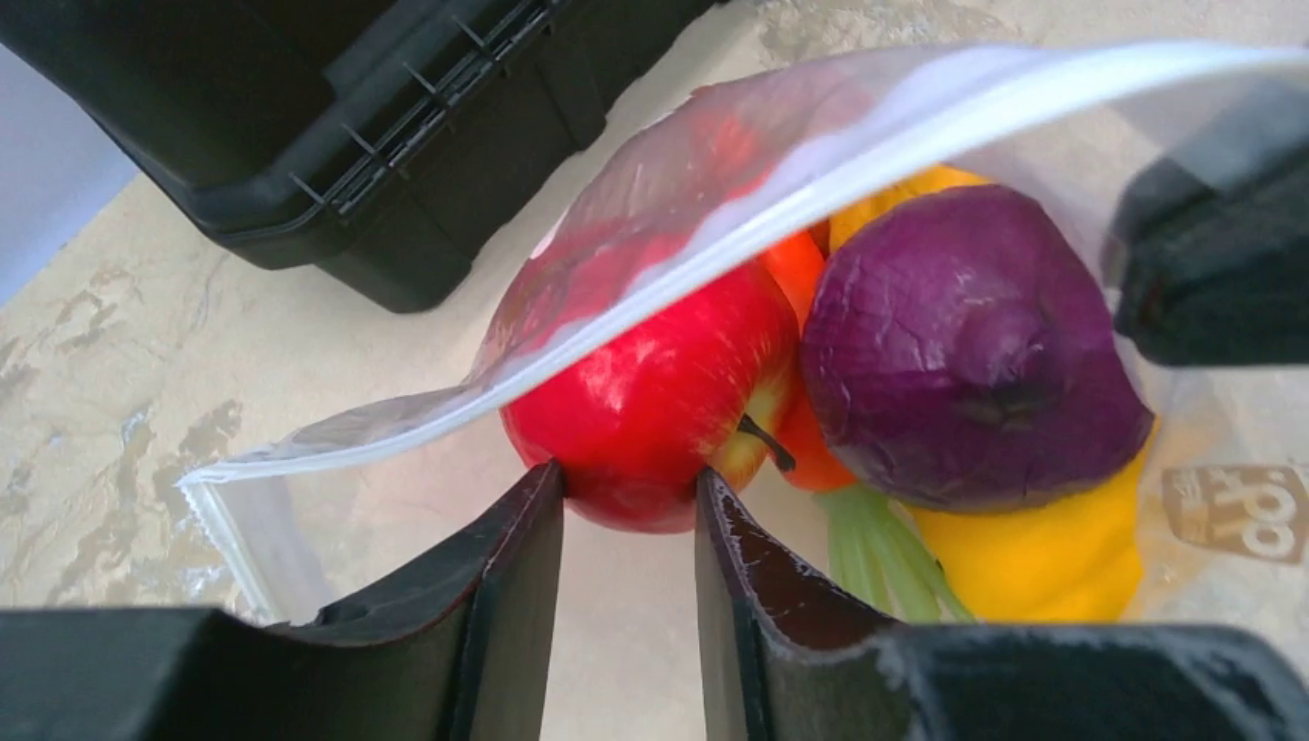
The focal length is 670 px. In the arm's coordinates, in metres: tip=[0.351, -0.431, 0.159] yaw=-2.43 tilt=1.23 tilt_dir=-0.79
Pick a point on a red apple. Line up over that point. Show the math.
Red apple: at (656, 394)
Spot straight below the gripper: (630, 483)
Offset right in the picture ≈ 0.009 m
Offset up in the picture ≈ 0.015 m
Picture right, in the arm's axes = (cos(yaw), sin(yaw)) = (cos(-2.43), sin(-2.43)) = (-0.757, -0.653)
Picture up, in the arm's axes = (-sin(yaw), cos(yaw)) = (0.653, -0.757)
Move = offset right · picture right + offset up · picture up = 0.009 · (-0.757, -0.653) + 0.015 · (0.653, -0.757) = (0.003, -0.017) m
New position = tip + move = (0.351, -0.431) + (0.003, -0.017) = (0.354, -0.448) m
Length of the move = √(0.003² + (-0.017)²) = 0.017 m
Lined up before moving (within 0.02 m)? 0.017 < 0.02, so yes
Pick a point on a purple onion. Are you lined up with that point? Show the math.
Purple onion: at (965, 348)
Spot straight below the gripper: (630, 483)
Offset right in the picture ≈ 0.069 m
Offset up in the picture ≈ 0.019 m
Picture right, in the arm's axes = (cos(yaw), sin(yaw)) = (cos(-2.43), sin(-2.43)) = (-0.757, -0.653)
Picture up, in the arm's axes = (-sin(yaw), cos(yaw)) = (0.653, -0.757)
Move = offset right · picture right + offset up · picture up = 0.069 · (-0.757, -0.653) + 0.019 · (0.653, -0.757) = (-0.040, -0.059) m
New position = tip + move = (0.351, -0.431) + (-0.040, -0.059) = (0.311, -0.490) m
Length of the move = √((-0.040)² + (-0.059)²) = 0.071 m
Lined up (within 0.02 m)? 0.071 ≥ 0.02, so no
